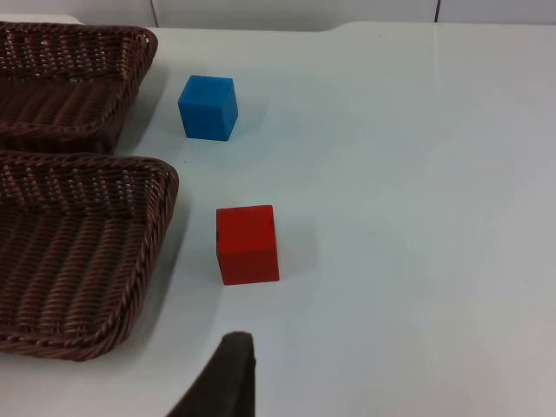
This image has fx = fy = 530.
<question>Can you tell how far the blue cube near (208,107) is from the camera? Reply in plain English.</question>
<answer>The distance between the camera and the blue cube near (208,107) comes out to 0.557 metres.</answer>
<question>what depth is the red cube near (247,245) at
Reply in plain English.</question>
<answer>Looking through the camera, the red cube near (247,245) is about 0.433 metres away.</answer>
<question>Is the distance from the camera to the point at (269,93) greater than the distance to the point at (39,393)? Return a boolean.</question>
<answer>True</answer>
<question>checking depth order, the point at (497,74) or the point at (22,379) nearer the camera? Reply in plain English.</question>
<answer>Between the point at (497,74) and the point at (22,379), the lens is nearest to the point at (22,379).</answer>
<question>What's the length of the vector from the red cube near (247,245) to the blue cube near (208,107)? Reply in plain English.</question>
<answer>A string stretched from the red cube near (247,245) to the blue cube near (208,107) would measure 0.193 metres.</answer>
<question>What's the depth to the point at (175,399)? Reply in plain English.</question>
<answer>Along the camera's viewing axis, the point at (175,399) is 0.404 metres out.</answer>
<question>How far is the point at (294,366) from me, looking through this camera? Reply in plain English.</question>
<answer>From the lens, the point at (294,366) is about 0.415 metres away.</answer>
